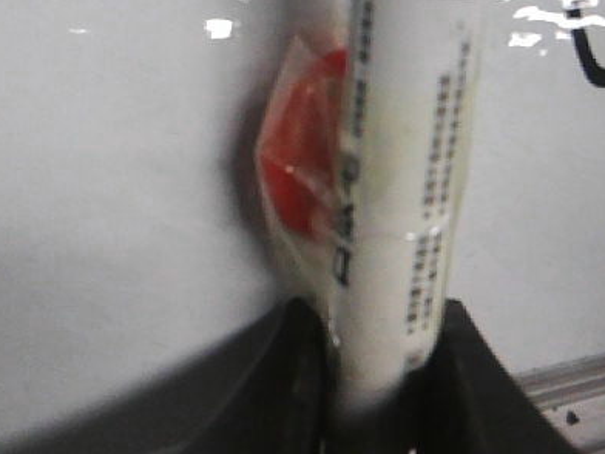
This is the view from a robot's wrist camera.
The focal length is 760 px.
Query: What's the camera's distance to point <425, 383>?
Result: ~10.0 centimeters
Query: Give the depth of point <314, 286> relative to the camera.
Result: ~10.9 centimeters
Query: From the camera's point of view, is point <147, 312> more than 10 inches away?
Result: Nope
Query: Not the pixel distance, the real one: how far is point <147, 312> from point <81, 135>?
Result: ~2.9 centimeters
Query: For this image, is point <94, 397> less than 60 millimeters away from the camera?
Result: Nope
